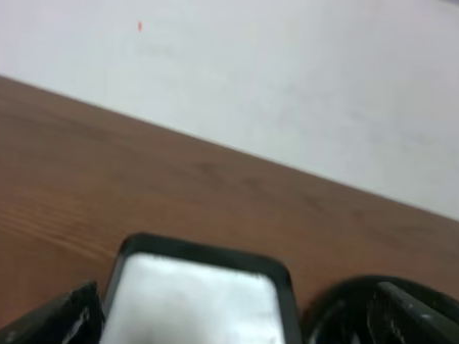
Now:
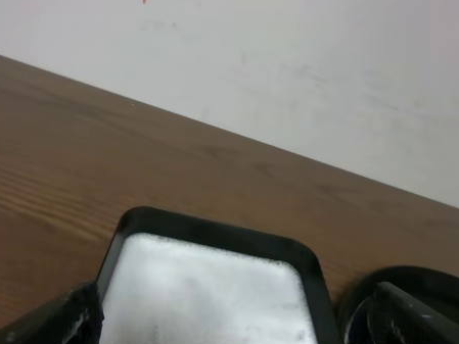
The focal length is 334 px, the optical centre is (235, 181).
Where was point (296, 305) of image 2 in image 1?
[271, 314]
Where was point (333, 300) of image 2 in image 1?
[304, 308]
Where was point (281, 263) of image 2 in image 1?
[260, 276]
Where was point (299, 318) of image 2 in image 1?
[272, 326]
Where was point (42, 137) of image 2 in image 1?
[50, 162]
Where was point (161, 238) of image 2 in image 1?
[156, 256]
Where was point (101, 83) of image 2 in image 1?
[102, 102]
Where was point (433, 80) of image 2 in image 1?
[409, 99]
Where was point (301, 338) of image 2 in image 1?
[272, 343]
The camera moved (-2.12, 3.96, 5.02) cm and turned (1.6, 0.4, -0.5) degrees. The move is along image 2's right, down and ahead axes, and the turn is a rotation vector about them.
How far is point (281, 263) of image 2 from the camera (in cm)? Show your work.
Same point in image 1: (260, 276)
Lens distortion: small
Without the rotation = (260, 276) rotated by (-1.6, -0.4, 0.5) degrees = (257, 286)
Shift in x = 257 − 281 = -24 px
Pixels from centre = 257 − 235 = 22 px
Depth = (focal length × move right − pixels from centre × move ahead) ÷ shift = (334 × (-2.12) − 22 × 5.02) ÷ (-24) = (-708.08 − 110.44) ÷ (-24) = -818.52 ÷ (-24) = 34.1 cm
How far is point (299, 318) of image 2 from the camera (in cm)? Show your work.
Same point in image 1: (272, 326)
Lens distortion: small
Without the rotation = (272, 326) rotated by (-1.6, -0.4, 0.5) degrees = (269, 337)
Shift in x = 269 − 299 = -30 px
Pixels from centre = 269 − 235 = 34 px
Depth = (focal length × move right − pixels from centre × move ahead) ÷ shift = (334 × (-2.12) − 34 × 5.02) ÷ (-30) = (-708.08 − 170.68) ÷ (-30) = -878.76 ÷ (-30) = 29.3 cm
